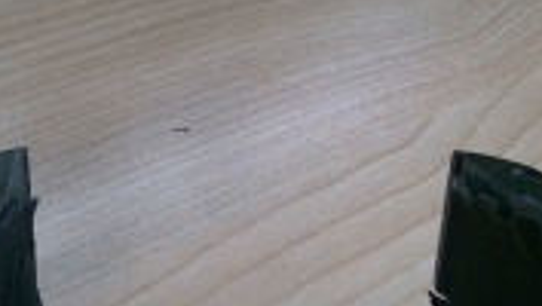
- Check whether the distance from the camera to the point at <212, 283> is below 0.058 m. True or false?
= False.
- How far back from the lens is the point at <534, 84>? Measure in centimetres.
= 20.3
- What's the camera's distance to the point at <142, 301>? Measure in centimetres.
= 13.5
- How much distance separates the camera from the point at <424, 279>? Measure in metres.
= 0.165
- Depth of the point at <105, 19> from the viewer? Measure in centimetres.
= 15.4
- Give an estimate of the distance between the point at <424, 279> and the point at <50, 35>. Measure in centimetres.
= 10.5
